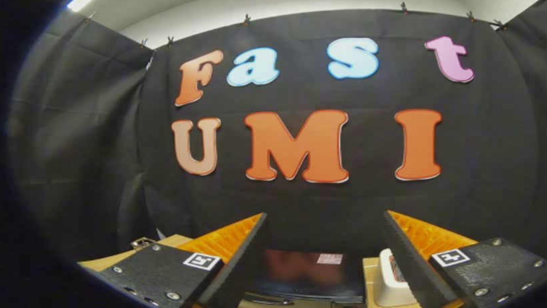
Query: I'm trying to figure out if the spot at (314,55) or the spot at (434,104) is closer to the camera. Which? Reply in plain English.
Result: From the camera's viewpoint, the closer of the spot at (314,55) and the spot at (434,104) is the spot at (434,104).
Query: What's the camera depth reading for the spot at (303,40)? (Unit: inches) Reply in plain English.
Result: From where the picture was taken, the spot at (303,40) is about 36.1 inches away.
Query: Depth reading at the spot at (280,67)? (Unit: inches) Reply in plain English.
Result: The range from the camera to the spot at (280,67) is 36.7 inches.
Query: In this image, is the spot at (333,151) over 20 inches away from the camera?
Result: yes
